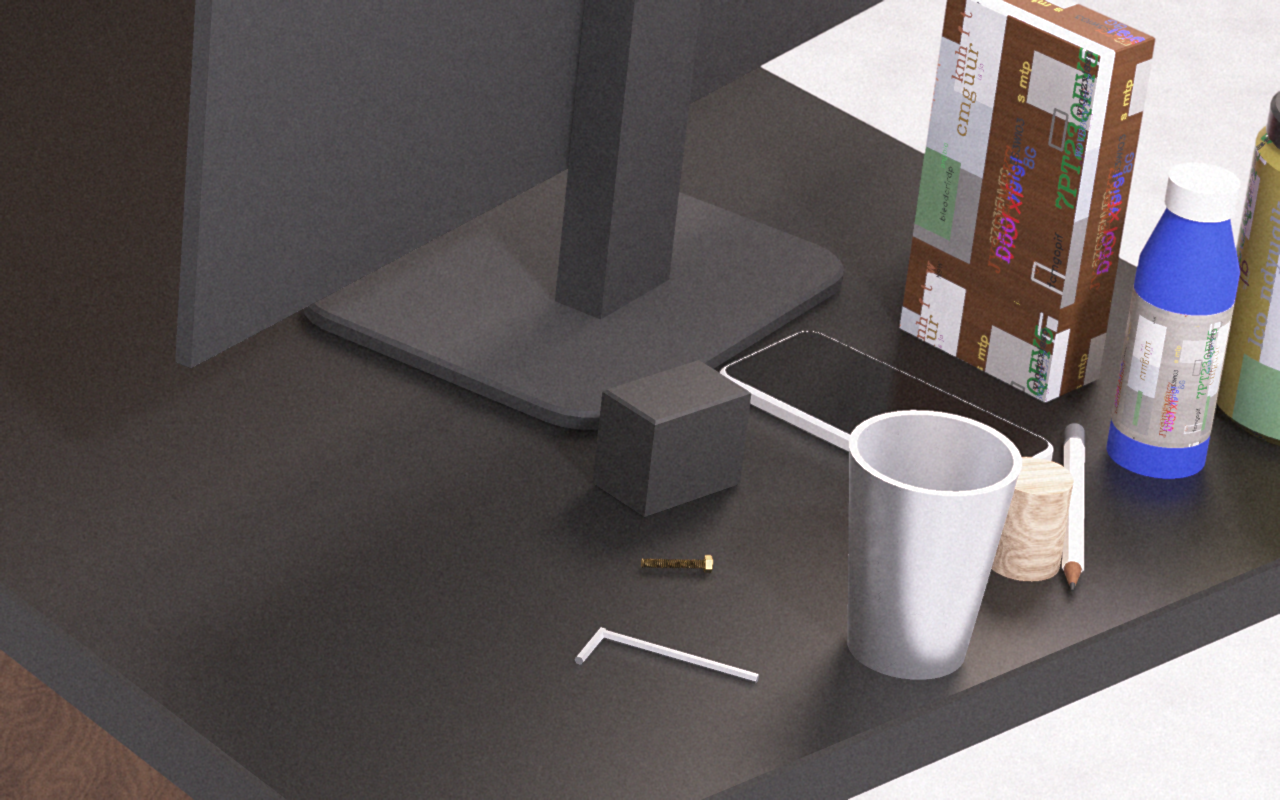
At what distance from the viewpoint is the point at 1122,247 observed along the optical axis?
3705 millimetres

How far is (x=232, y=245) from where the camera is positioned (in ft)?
5.691

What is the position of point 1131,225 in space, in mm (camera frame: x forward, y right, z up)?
(3746, 418, 148)

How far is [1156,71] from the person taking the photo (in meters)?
4.044

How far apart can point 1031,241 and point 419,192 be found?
10.92 inches

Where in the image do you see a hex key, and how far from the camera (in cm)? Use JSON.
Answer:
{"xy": [664, 653], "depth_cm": 172.4}

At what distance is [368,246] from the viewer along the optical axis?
71.66 inches

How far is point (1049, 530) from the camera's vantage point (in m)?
1.797

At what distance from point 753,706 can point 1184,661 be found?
1.457m

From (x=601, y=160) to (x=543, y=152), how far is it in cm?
2.6

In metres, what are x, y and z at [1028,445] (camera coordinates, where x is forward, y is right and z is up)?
(1.893, 0.167, -0.020)

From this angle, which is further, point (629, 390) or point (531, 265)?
point (531, 265)

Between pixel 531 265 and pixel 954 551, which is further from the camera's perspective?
pixel 531 265

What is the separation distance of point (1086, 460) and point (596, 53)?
275 mm

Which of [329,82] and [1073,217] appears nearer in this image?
[329,82]

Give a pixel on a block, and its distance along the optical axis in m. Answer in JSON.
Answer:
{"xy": [671, 438], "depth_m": 1.810}

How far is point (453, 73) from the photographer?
1.830 meters

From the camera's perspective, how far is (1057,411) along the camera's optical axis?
1.942m

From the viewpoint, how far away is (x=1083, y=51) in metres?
1.874
